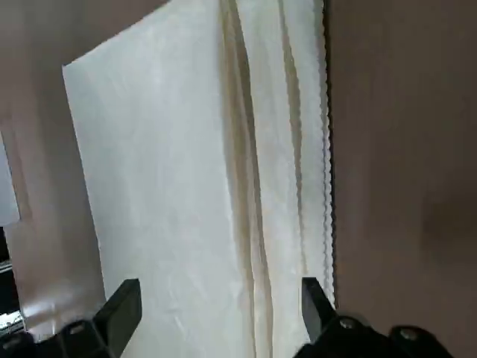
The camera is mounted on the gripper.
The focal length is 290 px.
For a straight-on approach to the fabric at (x=197, y=107), shift the end effector 0.028 metres to the left and 0.106 metres up.
The forward distance from the fingertips along the gripper's pointing direction to the fabric at (x=197, y=107) is 0.109 metres.
